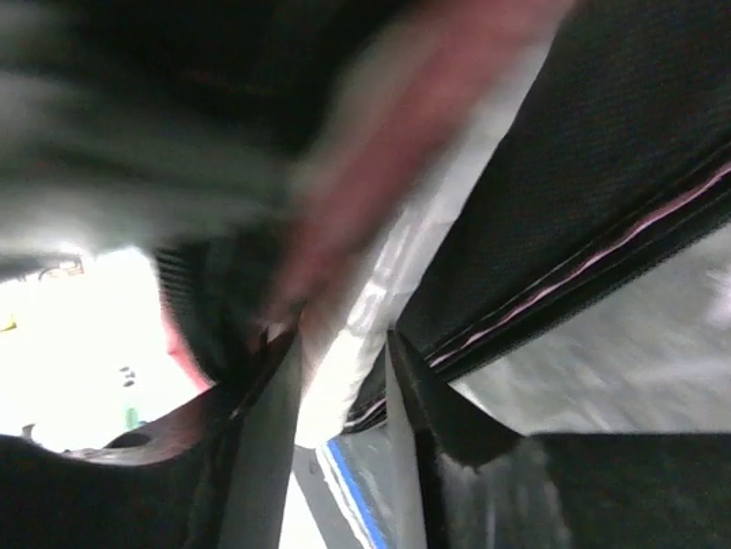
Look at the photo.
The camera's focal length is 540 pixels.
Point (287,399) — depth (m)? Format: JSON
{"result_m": 0.120}

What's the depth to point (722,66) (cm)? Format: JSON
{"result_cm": 8.5}

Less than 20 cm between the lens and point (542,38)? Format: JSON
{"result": true}

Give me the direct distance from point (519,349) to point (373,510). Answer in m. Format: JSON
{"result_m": 0.114}

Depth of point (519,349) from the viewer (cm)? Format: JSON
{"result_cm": 13.5}

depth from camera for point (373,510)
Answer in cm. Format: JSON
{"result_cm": 21.3}

